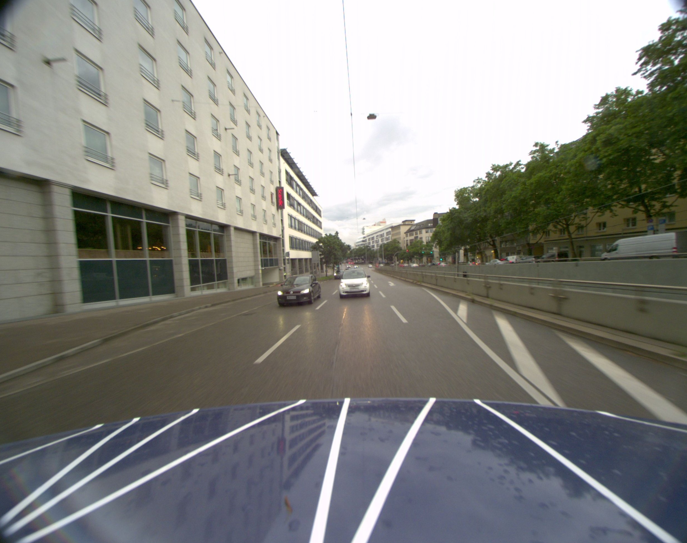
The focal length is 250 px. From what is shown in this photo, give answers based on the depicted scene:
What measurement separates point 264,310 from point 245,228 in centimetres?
1531

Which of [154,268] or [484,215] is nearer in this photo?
[154,268]

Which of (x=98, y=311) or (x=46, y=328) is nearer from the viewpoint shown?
(x=46, y=328)

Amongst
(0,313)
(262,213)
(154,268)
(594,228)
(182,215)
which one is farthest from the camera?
(594,228)

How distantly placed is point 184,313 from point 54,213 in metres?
5.74

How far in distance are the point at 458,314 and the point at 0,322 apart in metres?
14.7

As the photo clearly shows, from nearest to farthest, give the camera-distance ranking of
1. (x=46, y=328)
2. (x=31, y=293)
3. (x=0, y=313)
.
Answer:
(x=46, y=328), (x=0, y=313), (x=31, y=293)

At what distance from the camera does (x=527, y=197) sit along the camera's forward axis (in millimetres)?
34171

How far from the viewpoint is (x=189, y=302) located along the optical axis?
44.9ft

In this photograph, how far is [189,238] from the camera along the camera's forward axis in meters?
19.3

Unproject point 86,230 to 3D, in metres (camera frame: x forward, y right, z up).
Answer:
(13.17, -13.12, 2.11)

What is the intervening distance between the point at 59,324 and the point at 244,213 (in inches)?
718

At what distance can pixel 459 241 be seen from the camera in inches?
2692

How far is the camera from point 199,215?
17856 millimetres

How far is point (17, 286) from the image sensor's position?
8788 millimetres

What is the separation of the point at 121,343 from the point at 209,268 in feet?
46.1

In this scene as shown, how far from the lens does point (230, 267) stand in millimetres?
22399

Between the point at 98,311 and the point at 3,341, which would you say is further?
the point at 98,311

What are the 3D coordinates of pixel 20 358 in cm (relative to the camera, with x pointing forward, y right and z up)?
(515, -642, -173)

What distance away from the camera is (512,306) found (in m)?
7.82

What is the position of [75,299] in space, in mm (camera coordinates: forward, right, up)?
(10085, -10457, -1084)

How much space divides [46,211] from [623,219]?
2081 inches

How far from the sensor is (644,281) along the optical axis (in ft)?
37.7
